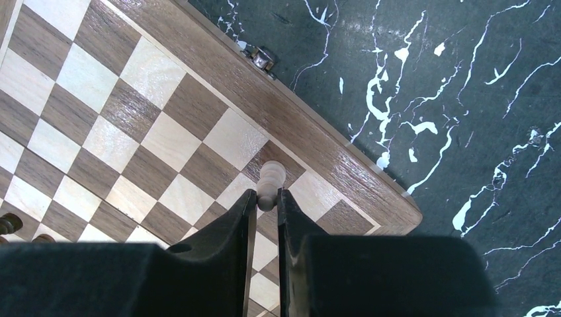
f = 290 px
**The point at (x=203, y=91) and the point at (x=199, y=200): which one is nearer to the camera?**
I'd say the point at (x=203, y=91).

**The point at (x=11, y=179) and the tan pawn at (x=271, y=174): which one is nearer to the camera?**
I'd say the tan pawn at (x=271, y=174).

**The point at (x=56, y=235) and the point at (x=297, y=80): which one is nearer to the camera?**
I'd say the point at (x=297, y=80).

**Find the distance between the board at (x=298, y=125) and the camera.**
17.0 cm or so.

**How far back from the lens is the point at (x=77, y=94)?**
Around 17.6 cm.

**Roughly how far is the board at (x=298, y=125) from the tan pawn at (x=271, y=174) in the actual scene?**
Roughly 3.3 cm in a straight line.

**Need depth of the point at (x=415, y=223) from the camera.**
It's roughly 18.8 cm from the lens.

